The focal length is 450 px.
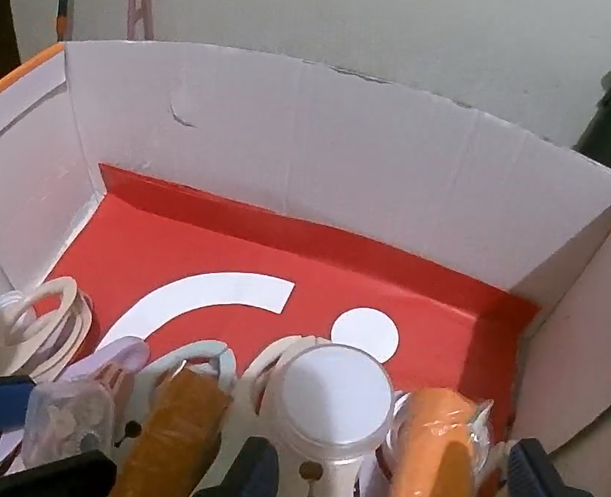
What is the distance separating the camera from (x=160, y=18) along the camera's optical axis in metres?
1.086

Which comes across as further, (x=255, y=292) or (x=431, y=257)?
(x=255, y=292)

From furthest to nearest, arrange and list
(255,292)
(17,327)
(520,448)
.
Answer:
(255,292), (17,327), (520,448)

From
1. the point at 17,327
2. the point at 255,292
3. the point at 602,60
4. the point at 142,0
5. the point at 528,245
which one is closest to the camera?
the point at 17,327

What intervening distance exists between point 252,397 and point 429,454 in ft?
0.240

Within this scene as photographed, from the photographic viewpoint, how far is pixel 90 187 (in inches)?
10.24

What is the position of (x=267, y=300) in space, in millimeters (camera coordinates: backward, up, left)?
(-226, -25, 19)

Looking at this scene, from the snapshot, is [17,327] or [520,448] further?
[17,327]

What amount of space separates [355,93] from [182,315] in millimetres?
130

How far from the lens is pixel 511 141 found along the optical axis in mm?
156

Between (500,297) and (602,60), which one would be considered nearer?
(500,297)

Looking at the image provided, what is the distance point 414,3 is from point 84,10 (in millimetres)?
950

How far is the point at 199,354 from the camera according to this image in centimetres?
18.3

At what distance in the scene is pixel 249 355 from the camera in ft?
0.672

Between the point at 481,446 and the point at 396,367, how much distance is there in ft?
0.225

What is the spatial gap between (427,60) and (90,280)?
0.924 metres

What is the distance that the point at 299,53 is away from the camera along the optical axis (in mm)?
1044

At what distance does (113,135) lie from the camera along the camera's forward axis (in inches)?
9.13

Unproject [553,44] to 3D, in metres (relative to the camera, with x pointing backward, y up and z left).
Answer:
(-0.799, 0.463, -0.495)

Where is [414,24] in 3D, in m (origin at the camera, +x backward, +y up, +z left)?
(-0.902, 0.504, -0.214)

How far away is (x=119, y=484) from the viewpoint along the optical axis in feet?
0.437

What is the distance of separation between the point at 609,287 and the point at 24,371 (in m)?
0.225

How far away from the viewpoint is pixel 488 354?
0.206 m
